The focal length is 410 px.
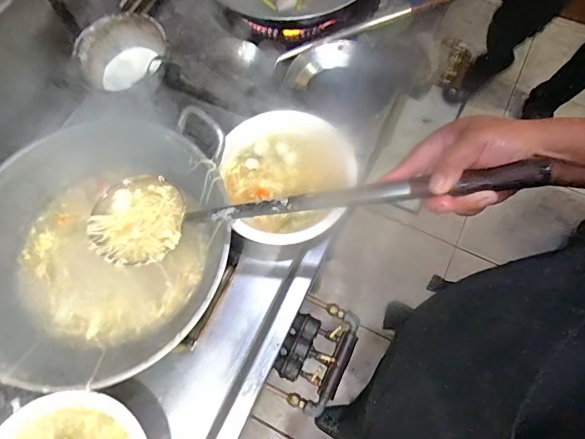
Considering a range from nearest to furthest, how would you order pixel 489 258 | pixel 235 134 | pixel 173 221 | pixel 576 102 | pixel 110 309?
pixel 173 221 < pixel 110 309 < pixel 235 134 < pixel 489 258 < pixel 576 102

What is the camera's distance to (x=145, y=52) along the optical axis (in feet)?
2.835

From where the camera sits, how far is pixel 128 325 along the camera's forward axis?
1.986 ft

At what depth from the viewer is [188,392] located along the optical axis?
2.031ft

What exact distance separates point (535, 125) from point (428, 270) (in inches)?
46.99

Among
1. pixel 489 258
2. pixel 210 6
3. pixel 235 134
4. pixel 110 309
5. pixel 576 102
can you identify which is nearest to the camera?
pixel 110 309

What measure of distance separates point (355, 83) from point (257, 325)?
19.60 inches

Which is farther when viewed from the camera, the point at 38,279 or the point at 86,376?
the point at 38,279

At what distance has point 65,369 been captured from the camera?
553 mm

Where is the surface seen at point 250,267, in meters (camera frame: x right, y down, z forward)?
(-0.070, 0.079, 0.673)

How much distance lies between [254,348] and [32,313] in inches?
13.56

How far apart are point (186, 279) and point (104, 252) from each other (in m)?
0.128

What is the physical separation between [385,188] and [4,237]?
0.587 meters

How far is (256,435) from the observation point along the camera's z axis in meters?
1.279

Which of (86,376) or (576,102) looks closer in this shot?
(86,376)

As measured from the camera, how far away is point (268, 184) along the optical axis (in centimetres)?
66.6

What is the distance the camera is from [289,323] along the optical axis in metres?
0.668

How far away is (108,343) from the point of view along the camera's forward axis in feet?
1.967

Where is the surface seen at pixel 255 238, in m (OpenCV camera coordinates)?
(-0.056, 0.029, 0.610)

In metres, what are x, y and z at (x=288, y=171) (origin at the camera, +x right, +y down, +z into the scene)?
(-0.007, -0.079, 0.679)

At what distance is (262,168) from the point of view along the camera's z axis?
69.5 centimetres

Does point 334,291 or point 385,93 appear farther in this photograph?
point 334,291

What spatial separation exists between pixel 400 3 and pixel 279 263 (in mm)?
665
